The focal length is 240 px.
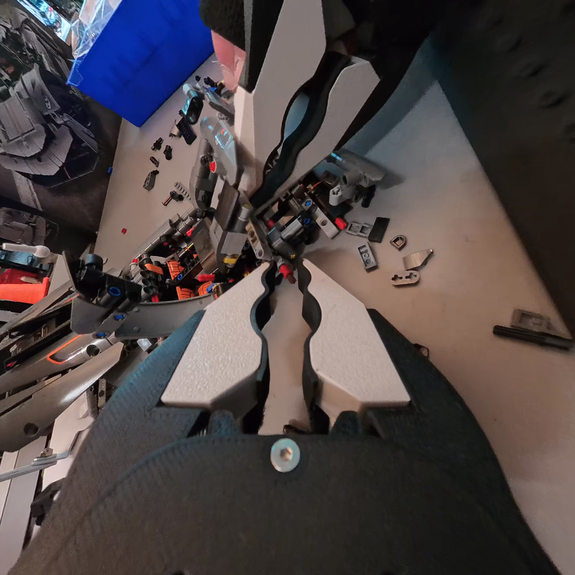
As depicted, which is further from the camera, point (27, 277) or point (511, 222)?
point (27, 277)

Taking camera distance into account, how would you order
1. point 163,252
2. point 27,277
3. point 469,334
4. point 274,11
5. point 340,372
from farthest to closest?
point 27,277 > point 163,252 > point 469,334 > point 274,11 > point 340,372

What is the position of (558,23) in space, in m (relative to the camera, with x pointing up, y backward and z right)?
(0.126, -0.115, 0.129)

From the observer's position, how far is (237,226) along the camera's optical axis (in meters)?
0.133

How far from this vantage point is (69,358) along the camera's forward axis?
6.46 inches

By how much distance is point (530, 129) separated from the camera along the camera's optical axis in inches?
4.39

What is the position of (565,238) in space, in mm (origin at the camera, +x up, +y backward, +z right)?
(20, -98, 113)

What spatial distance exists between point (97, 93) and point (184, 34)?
0.175 m

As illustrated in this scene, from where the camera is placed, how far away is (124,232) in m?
0.363

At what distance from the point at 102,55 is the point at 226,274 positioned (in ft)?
1.420

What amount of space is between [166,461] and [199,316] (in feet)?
0.163

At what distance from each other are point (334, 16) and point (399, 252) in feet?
0.394

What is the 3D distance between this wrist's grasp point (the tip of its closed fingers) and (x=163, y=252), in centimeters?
13.0

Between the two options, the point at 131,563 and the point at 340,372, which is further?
the point at 340,372

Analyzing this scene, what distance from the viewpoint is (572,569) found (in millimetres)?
85

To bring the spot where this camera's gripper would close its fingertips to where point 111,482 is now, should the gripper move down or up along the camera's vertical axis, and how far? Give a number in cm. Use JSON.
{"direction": "down", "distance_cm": 5.5}

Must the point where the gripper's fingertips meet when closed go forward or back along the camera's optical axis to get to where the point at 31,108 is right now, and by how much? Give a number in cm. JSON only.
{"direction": "forward", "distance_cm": 23.6}

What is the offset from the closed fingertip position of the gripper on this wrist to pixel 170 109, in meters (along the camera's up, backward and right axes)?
(0.278, -0.245, -0.193)

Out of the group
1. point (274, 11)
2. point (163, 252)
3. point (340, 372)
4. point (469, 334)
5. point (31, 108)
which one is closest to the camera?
point (340, 372)

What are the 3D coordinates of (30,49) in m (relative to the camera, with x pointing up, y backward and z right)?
(0.402, -0.408, -0.435)

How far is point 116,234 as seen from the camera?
0.379 metres

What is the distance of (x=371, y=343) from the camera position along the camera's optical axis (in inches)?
3.13

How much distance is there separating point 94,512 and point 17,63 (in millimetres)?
659

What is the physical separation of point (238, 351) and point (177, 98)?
0.489 metres

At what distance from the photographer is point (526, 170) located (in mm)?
111

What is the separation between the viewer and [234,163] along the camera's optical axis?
11.8 centimetres

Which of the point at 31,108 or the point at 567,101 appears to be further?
the point at 31,108
